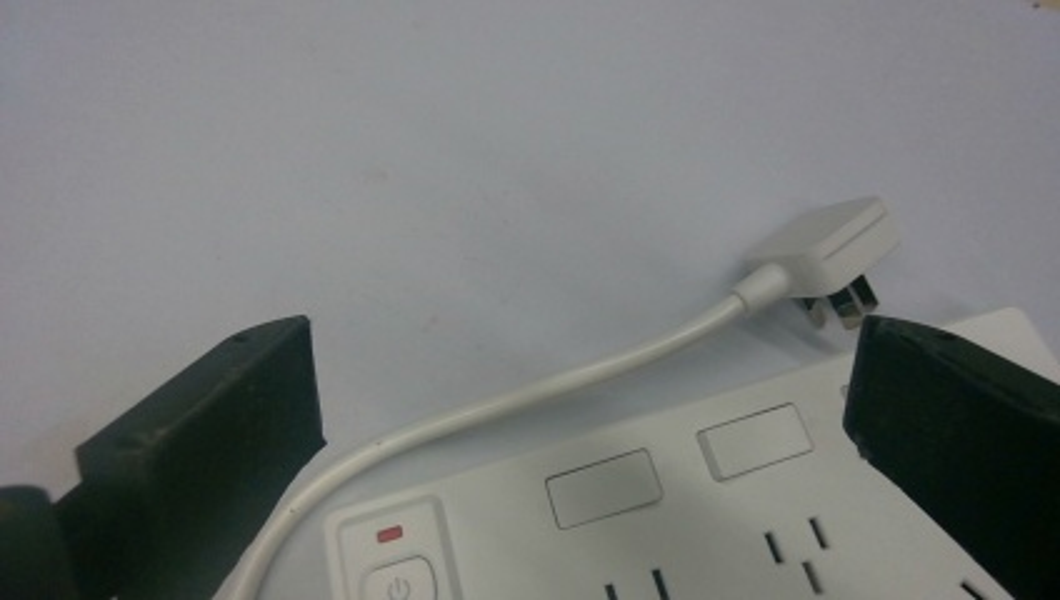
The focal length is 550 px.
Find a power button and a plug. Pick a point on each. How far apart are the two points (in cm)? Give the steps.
Power button: pixel (398, 573), depth ≈ 13.9 cm
Plug: pixel (816, 256), depth ≈ 15.7 cm
Difference in the image plane ≈ 14.3 cm
Depth difference = 15.7 - 13.9 = 1.8 cm
Straight-line distance = sqrt(difference in the image plane^2 + depth difference^2) = sqrt(14.3^2 + 1.8^2) = 14.4 cm
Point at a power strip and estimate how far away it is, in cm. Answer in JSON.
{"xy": [708, 501], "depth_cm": 14.4}
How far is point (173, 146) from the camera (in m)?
0.226
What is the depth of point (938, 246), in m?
0.193
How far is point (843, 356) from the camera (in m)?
0.156
